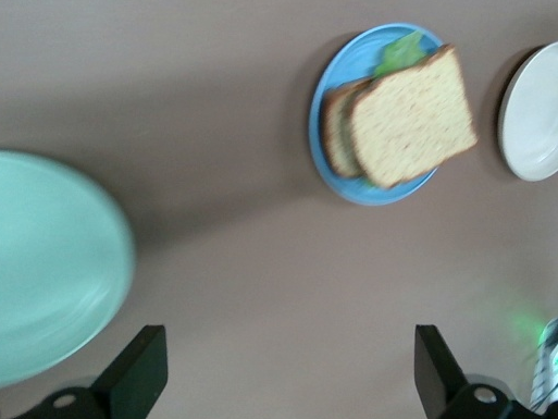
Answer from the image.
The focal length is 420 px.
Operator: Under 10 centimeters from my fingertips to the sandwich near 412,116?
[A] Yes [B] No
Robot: B
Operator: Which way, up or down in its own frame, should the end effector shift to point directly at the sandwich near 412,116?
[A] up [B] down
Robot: A
